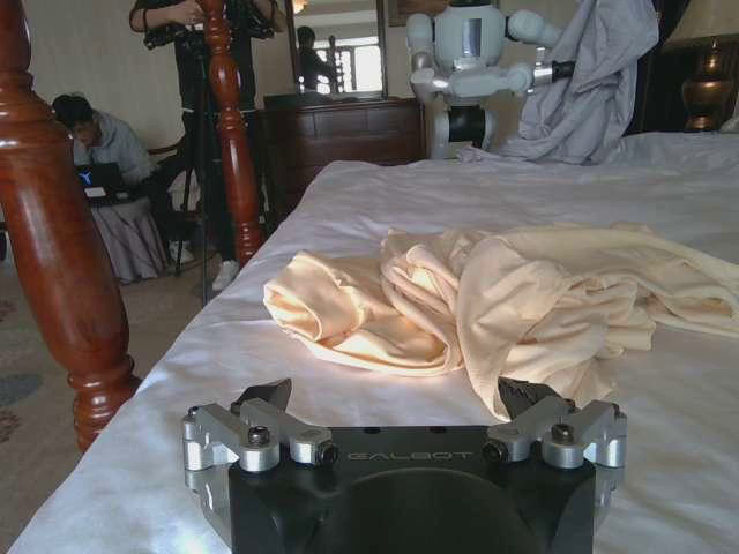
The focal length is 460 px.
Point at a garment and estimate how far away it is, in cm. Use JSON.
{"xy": [314, 66], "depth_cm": 339.1}
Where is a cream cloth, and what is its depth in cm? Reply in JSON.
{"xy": [532, 302], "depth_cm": 40.0}
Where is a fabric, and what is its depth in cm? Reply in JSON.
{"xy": [575, 118], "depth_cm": 143.8}
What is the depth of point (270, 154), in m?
3.190
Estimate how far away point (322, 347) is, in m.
0.409
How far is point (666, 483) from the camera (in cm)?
27.1
